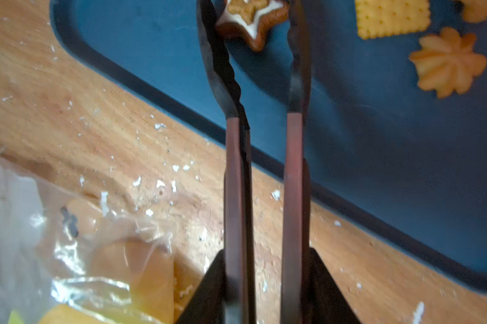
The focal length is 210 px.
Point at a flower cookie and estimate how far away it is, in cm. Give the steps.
Pixel: (448, 61)
Opposite edges: (435, 34), (462, 93)
Size in the image = √((462 − 435)² + (93 − 34)²) = 65 px
True size ≈ 4.2 cm
Distance from the camera = focal length × true size ÷ size in the image = 210 × 4.2 ÷ 65 = 13.6 cm
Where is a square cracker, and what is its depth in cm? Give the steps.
Pixel: (392, 6)
Opposite edges: (356, 12), (429, 2)
Size in the image = √((429 − 356)² + (12 − 2)²) = 74 px
True size ≈ 4.9 cm
Distance from the camera = focal length × true size ÷ size in the image = 210 × 4.9 ÷ 74 = 13.9 cm
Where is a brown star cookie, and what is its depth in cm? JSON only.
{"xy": [249, 9], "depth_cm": 13.8}
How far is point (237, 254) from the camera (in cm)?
7.8
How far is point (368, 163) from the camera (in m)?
0.15
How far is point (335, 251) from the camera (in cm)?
16.2
